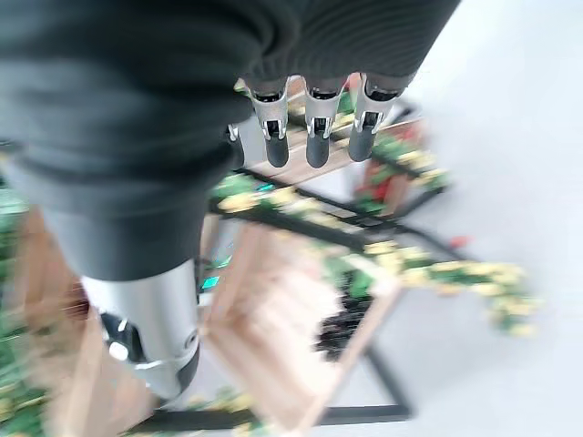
**What's the distance to the point at [166, 354] from the camera position?**
Roughly 4.0 inches from the viewpoint.

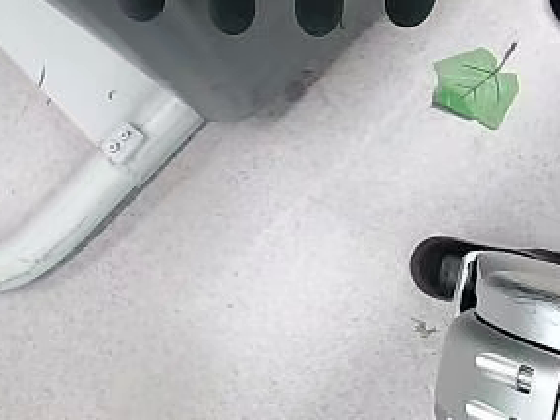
**What's the distance to the point at [557, 105] from the camera position?**
Roughly 22.7 inches from the viewpoint.

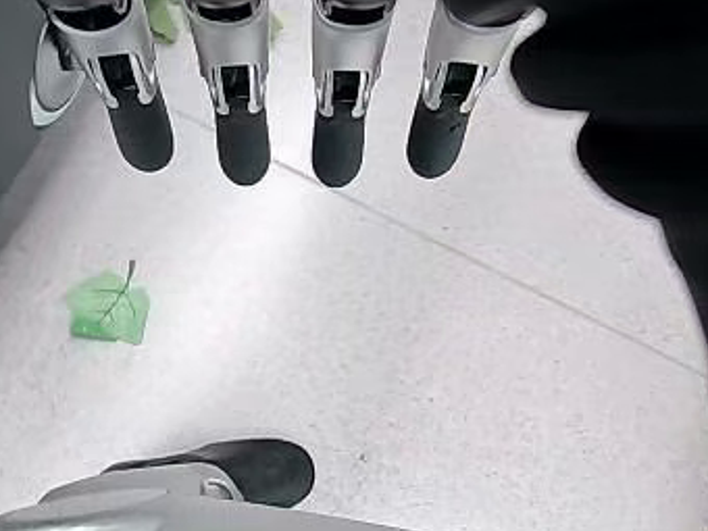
**What's the distance to the point at [51, 113] from the camera position?**
Roughly 23.7 inches from the viewpoint.

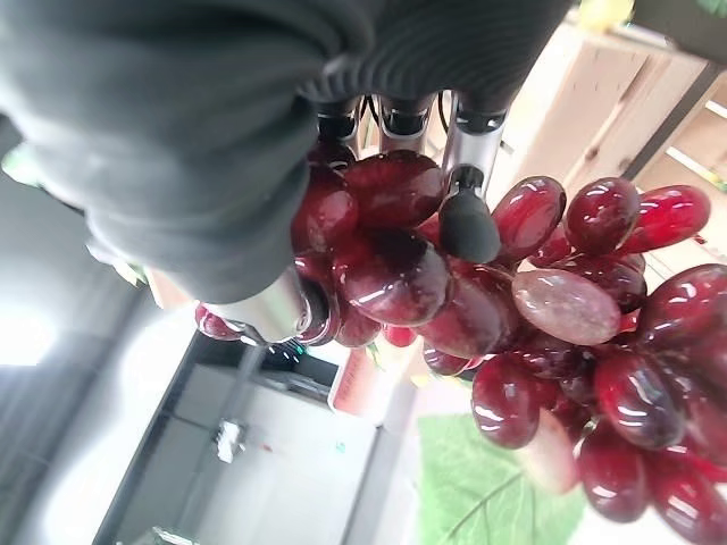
**What's the distance to the point at [465, 286] from the camera position?**
Roughly 4.0 inches from the viewpoint.

